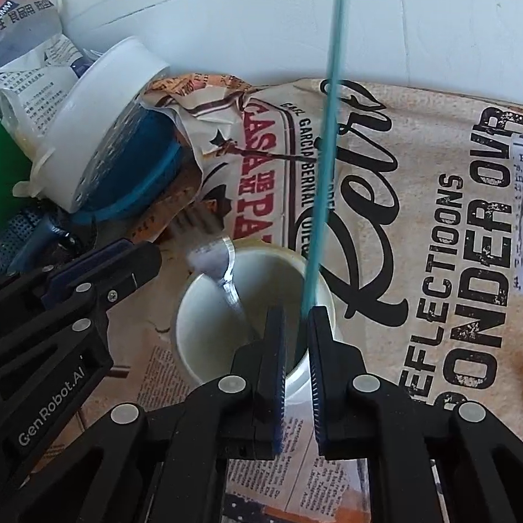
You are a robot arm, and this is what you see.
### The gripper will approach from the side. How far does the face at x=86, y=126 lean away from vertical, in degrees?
25

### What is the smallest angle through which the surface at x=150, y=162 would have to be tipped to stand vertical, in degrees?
82

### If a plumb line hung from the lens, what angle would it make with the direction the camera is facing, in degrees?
32

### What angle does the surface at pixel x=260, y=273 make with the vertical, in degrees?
44

